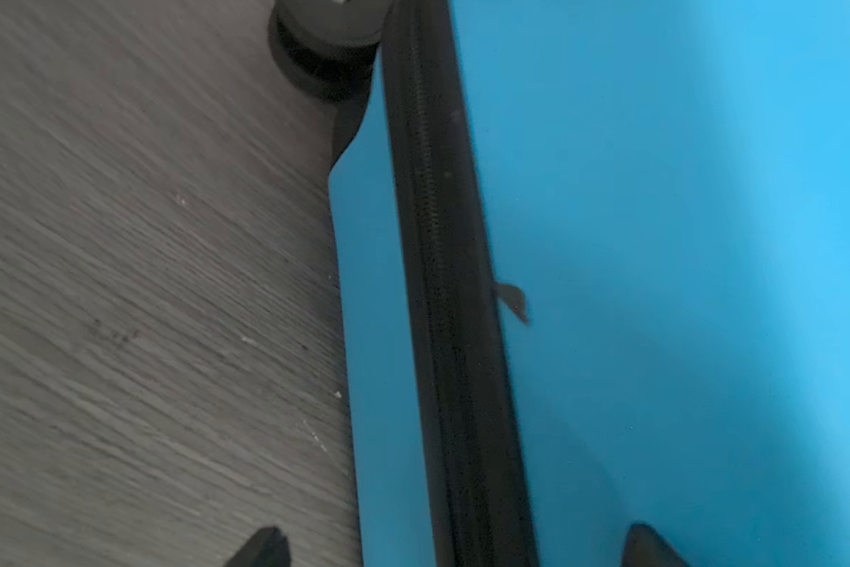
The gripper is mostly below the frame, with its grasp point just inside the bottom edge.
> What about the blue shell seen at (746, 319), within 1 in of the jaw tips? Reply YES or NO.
NO.
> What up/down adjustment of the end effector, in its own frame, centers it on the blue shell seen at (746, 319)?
Up: 1.8 in.
